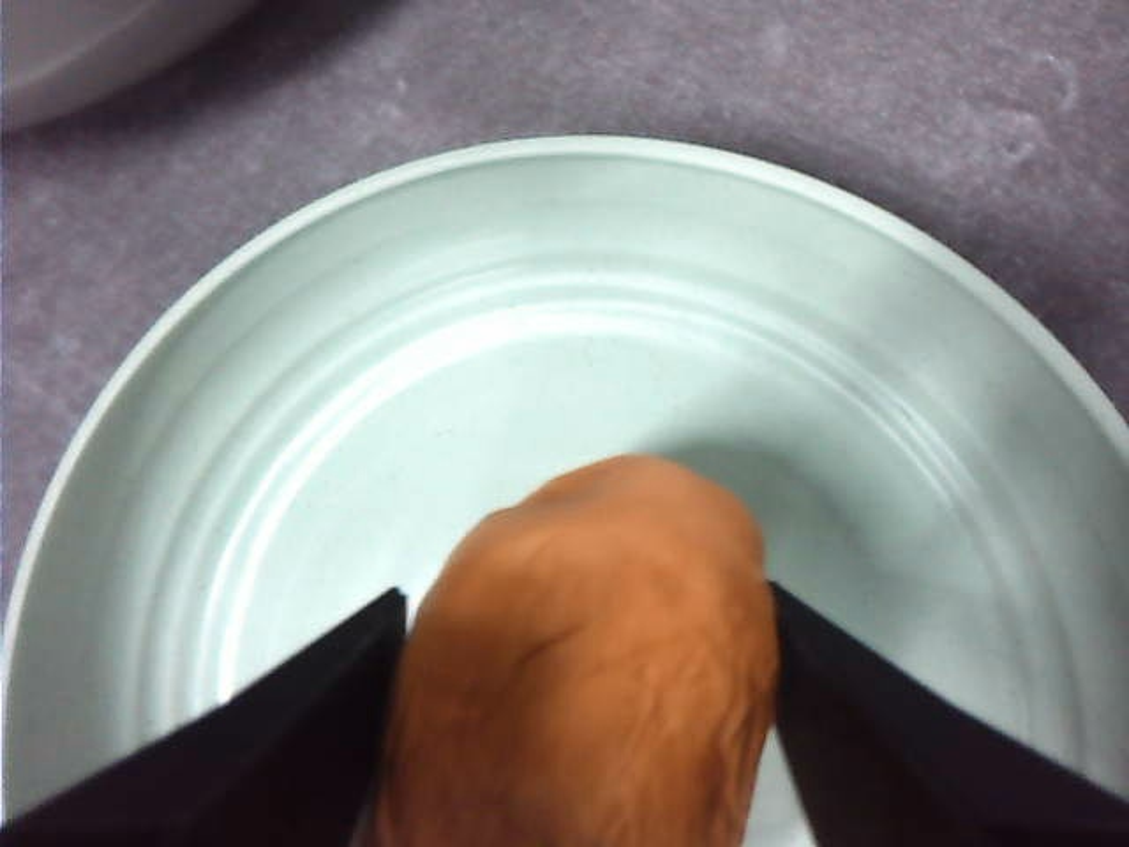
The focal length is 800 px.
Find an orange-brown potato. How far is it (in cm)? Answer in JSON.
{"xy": [586, 683], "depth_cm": 8.6}
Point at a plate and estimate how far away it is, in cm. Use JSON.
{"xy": [487, 318], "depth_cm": 15.2}
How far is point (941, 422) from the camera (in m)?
0.133
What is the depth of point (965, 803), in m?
0.070
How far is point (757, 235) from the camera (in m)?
0.134
